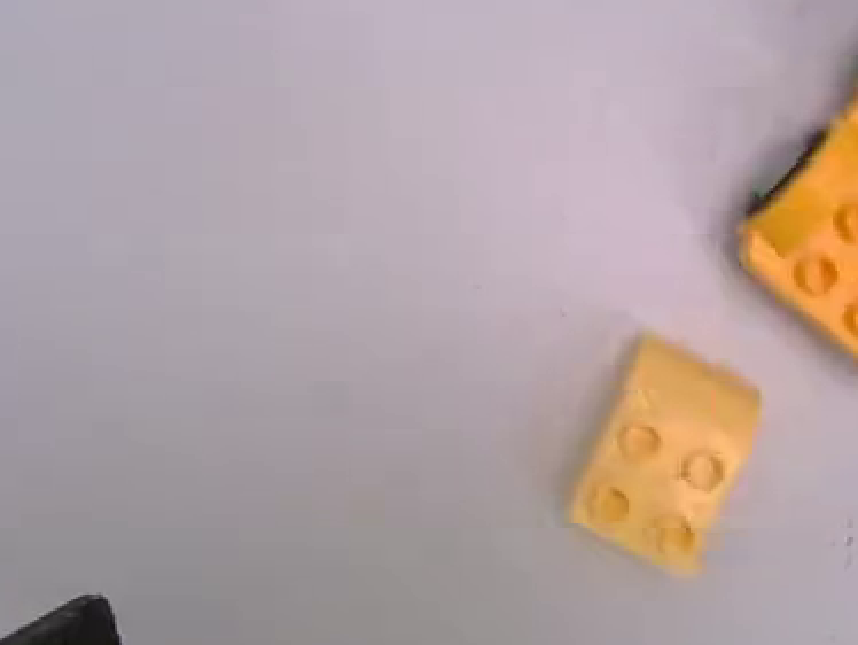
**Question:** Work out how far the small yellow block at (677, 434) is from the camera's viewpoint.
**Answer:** About 0.205 meters

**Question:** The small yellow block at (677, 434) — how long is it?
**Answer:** About 0.048 meters

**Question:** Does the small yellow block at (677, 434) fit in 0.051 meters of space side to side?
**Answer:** Yes

